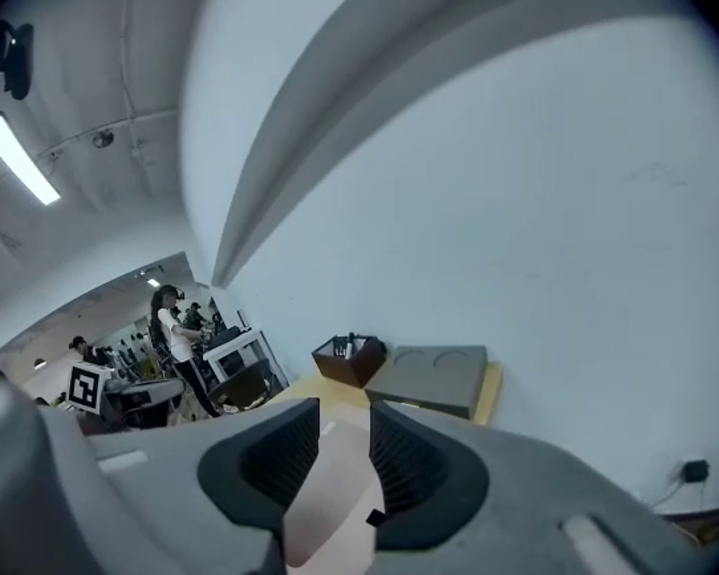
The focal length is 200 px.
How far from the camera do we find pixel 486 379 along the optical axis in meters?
0.38

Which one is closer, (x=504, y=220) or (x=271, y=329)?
(x=504, y=220)

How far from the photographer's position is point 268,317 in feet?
4.82

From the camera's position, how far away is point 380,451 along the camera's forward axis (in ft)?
0.28

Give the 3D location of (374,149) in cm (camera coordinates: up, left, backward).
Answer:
(32.9, -3.8, -43.2)

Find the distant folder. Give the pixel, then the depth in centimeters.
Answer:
[429, 378], 39.6 centimeters

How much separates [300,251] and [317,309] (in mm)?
266

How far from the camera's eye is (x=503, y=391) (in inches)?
16.14

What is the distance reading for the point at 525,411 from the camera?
375mm

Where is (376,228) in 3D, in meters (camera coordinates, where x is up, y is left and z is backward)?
(0.155, -0.044, -0.520)

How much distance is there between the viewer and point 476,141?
0.972 feet

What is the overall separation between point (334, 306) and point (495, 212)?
0.61m

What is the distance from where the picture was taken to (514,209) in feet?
0.99

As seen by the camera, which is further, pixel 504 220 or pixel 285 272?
pixel 285 272

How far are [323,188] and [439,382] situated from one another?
0.61 metres

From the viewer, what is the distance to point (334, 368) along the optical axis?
57.4cm

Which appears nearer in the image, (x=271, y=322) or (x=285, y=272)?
(x=285, y=272)

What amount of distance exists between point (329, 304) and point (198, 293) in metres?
4.25
